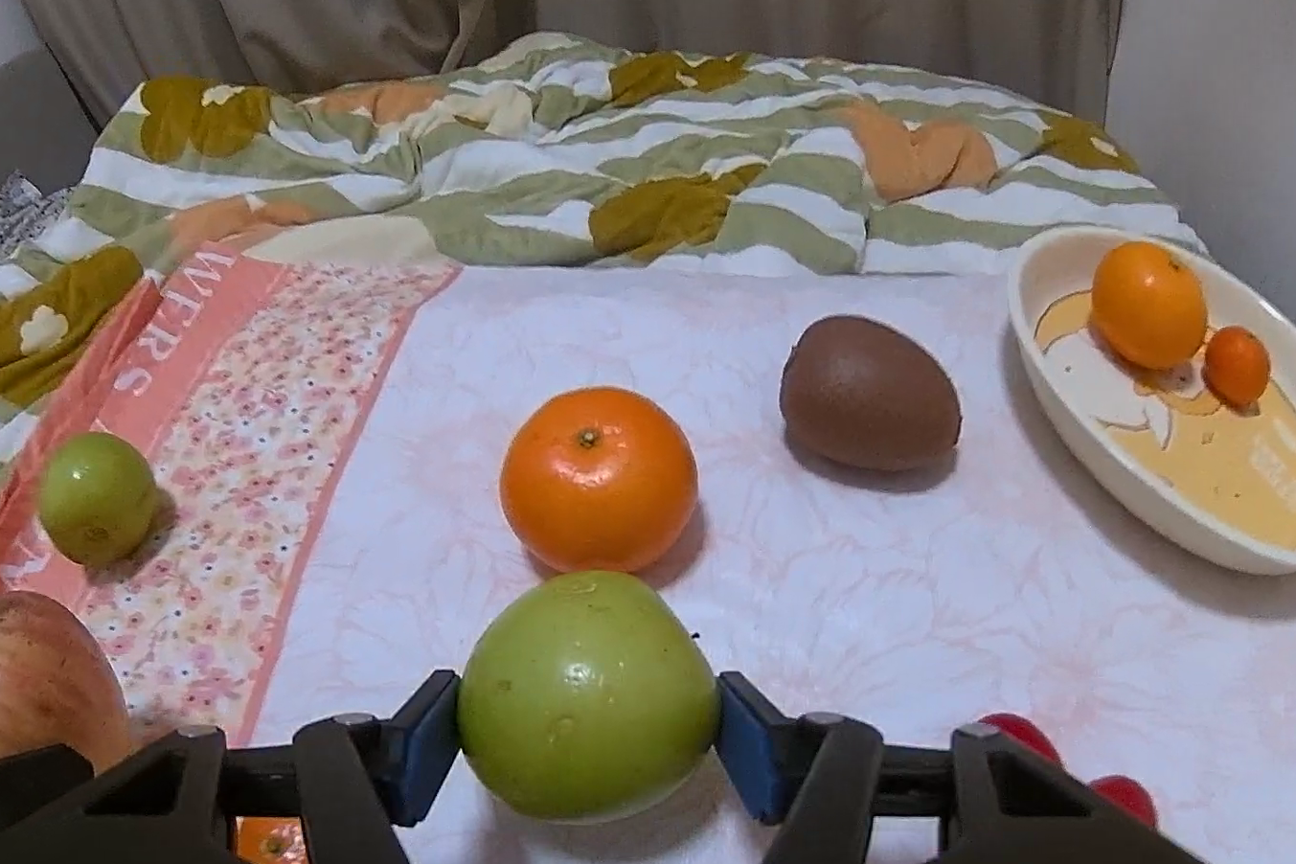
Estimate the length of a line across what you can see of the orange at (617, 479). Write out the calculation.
Physical span ≈ 5.8 cm
Endpoints: (499, 477), (698, 482)
Span in the image = √((698 - 499)² + (482 - 477)²) = 199 px
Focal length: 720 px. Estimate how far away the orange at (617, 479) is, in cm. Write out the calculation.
Distance = focal length × physical span / span in the image = 720 × 5.8 / 199 = 21.0 cm
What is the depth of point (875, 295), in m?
0.298
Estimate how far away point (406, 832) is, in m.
0.178
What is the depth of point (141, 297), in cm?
34.2
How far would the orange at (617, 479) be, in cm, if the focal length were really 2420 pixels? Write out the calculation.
Distance = focal length × physical span / span in the image = 2420 × 5.8 / 199 = 70.5 cm
